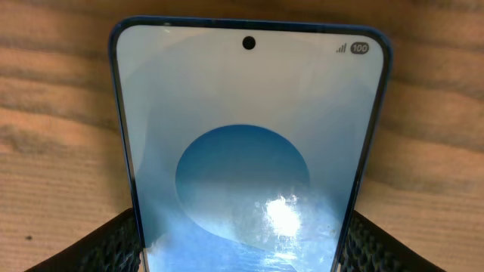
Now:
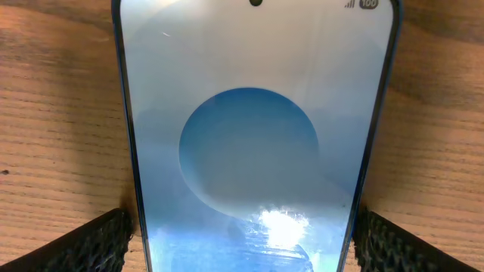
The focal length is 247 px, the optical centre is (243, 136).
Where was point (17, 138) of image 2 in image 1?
[40, 211]
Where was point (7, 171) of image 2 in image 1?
[30, 237]
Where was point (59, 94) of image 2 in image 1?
[76, 177]
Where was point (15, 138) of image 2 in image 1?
[38, 211]
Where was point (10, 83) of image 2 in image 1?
[33, 169]
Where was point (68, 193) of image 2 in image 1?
hidden
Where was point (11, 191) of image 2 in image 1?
[35, 252]
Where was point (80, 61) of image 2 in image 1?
[94, 152]
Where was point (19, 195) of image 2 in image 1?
[41, 255]
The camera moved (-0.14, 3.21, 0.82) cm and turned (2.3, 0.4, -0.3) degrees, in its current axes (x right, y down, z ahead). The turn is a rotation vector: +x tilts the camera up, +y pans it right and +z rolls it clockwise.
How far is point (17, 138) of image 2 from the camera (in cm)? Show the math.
Same point in image 1: (40, 211)
Lens distortion: small
Corrected for the turn = (40, 211) rotated by (-2.3, -0.4, 0.3) degrees = (34, 221)
Disparity in y = 221 − 138 = 83 px
Pixels from centre = 221 − 136 = 85 px
Depth = (focal length × move down − pixels from centre × move ahead) / disparity = (247 × 3.21 − 85 × 0.82) / 83 = (792.87 − 69.7) / 83 = 723.17 / 83 = 8.7 cm
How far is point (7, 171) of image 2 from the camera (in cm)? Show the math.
Same point in image 1: (30, 237)
Lens distortion: small
Corrected for the turn = (30, 237) rotated by (-2.3, -0.4, 0.3) degrees = (23, 248)
Disparity in y = 248 − 171 = 77 px
Pixels from centre = 248 − 136 = 112 px
Depth = (focal length × move down − pixels from centre × move ahead) / disparity = (247 × 3.21 − 112 × 0.82) / 77 = (792.87 − 91.84) / 77 = 701.03 / 77 = 9.1 cm
